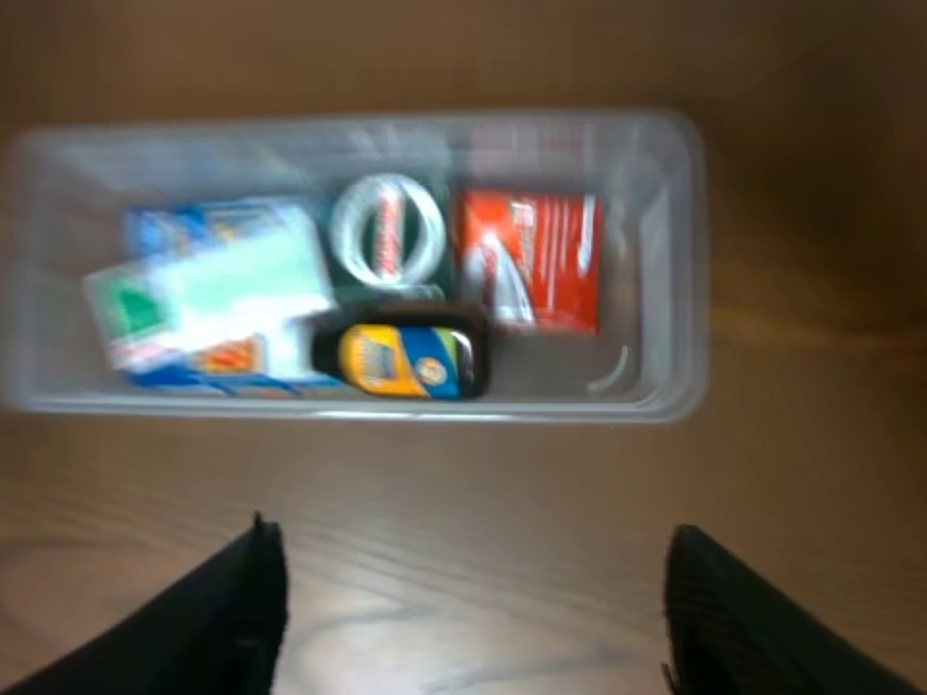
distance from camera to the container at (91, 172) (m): 0.316
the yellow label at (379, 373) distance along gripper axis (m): 0.208
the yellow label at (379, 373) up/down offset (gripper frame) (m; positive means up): -0.073
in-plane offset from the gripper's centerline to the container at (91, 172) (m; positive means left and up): [0.196, 0.020]
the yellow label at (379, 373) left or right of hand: left
